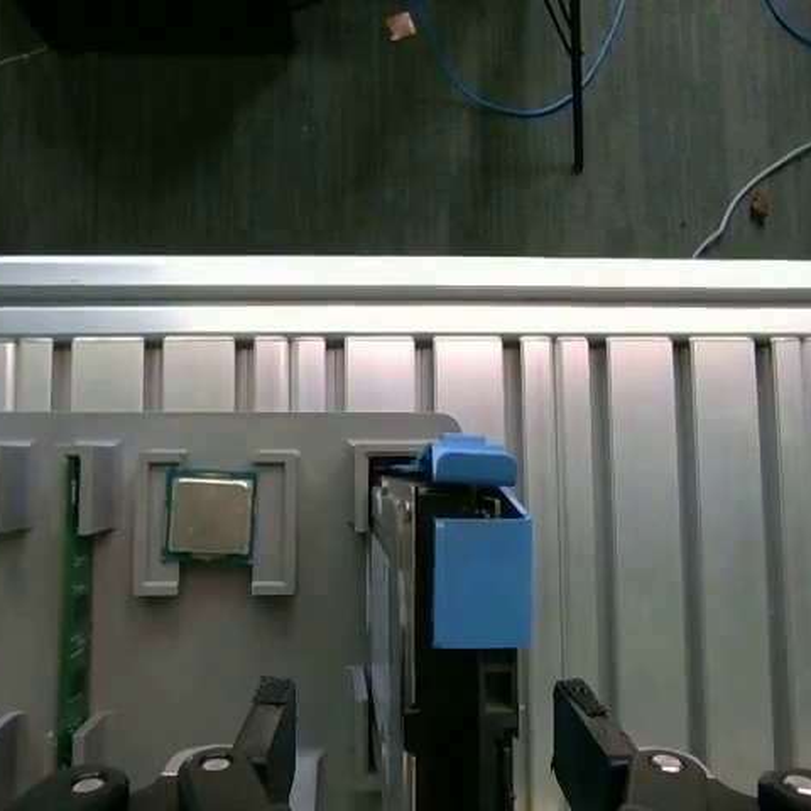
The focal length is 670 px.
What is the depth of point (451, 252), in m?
1.125
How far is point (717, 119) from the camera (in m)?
1.194
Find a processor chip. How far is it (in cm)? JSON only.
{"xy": [210, 502], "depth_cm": 26.7}
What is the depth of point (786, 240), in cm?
117.8
